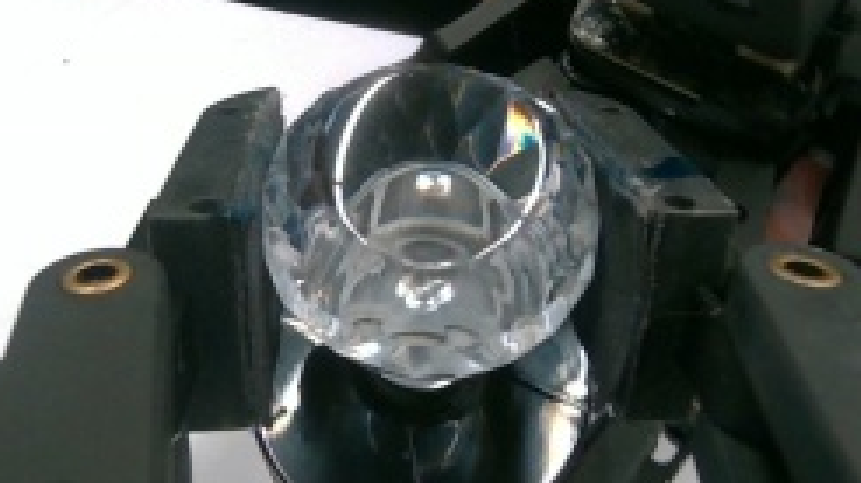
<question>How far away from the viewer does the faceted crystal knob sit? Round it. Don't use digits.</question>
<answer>Nine centimetres</answer>
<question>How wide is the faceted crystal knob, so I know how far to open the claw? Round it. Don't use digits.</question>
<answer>Four centimetres</answer>
